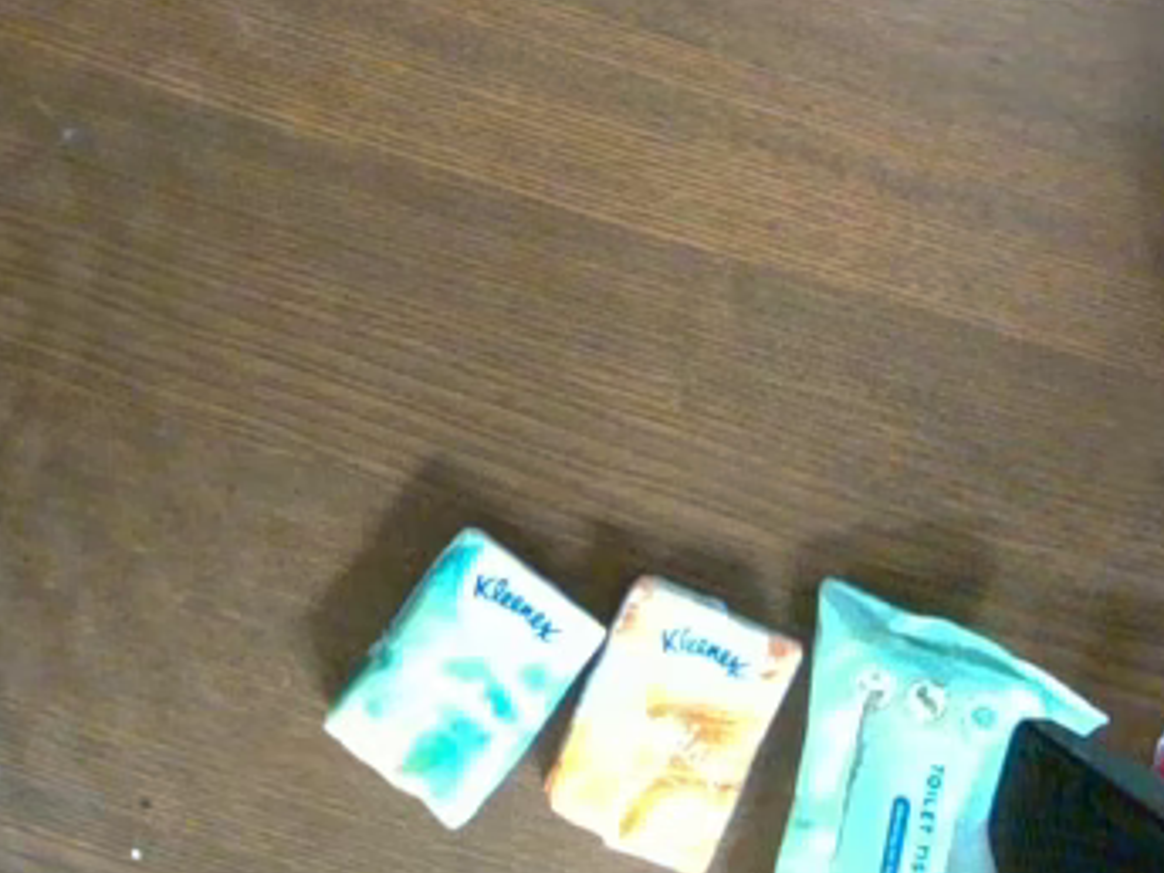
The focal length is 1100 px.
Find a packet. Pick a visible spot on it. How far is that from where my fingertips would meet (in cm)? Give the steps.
Where the fingertips would meet: pixel (452, 790), depth ≈ 9.5 cm
Packet: pixel (492, 641), depth ≈ 32.7 cm
Ahead = object depth - fingertip depth = 32.7 - 9.5 = 23.2 cm
Right of the fingertips ≈ 1.0 cm
Down from the fingertips ≈ 3.7 cm
Total distance = sqrt(ahead^2 + right^2 + down^2) = sqrt(23.2^2 + 1.0^2 + 3.7^2) = 23.5 cm
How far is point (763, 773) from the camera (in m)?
0.35
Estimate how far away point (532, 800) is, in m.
0.35
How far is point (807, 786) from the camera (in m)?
0.33
